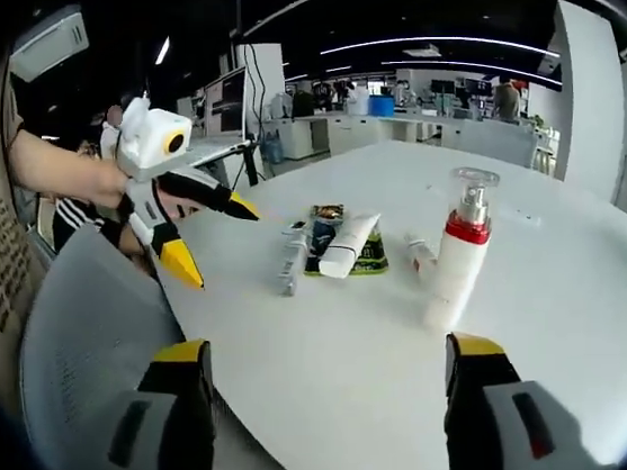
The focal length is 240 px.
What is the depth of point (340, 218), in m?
0.455
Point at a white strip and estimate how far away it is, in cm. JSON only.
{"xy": [460, 63], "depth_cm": 371.6}
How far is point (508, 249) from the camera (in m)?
0.318
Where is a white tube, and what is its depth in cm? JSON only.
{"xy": [343, 251], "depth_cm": 31.0}
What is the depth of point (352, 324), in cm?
24.7
